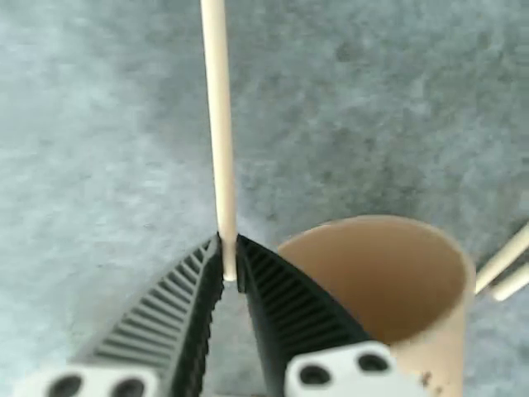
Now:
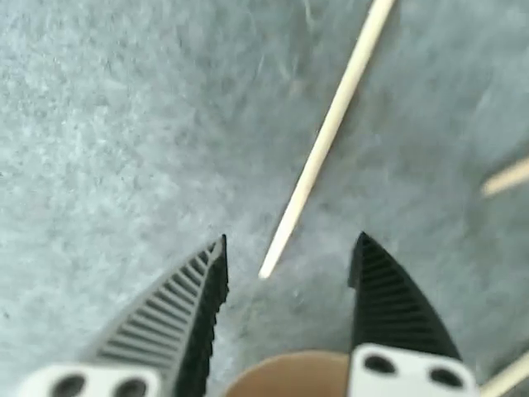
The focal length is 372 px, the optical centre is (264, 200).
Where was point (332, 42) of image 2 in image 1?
out of view
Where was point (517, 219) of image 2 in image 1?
out of view
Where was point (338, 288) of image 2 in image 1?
[369, 164]
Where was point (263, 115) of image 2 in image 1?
out of view
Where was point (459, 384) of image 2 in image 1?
on the gripper
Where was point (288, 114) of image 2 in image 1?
out of view
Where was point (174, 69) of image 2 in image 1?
out of view
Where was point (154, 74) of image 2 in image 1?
out of view
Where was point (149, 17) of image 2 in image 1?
out of view
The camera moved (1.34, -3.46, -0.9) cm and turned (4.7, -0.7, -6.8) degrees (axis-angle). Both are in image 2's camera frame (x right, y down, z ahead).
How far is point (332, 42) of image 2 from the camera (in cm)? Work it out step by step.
Same point in image 1: out of view, so can't triangulate
Estimated depth ≈ 13.9 cm
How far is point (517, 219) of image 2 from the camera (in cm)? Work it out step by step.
Same point in image 1: out of view, so can't triangulate
Estimated depth ≈ 13.7 cm
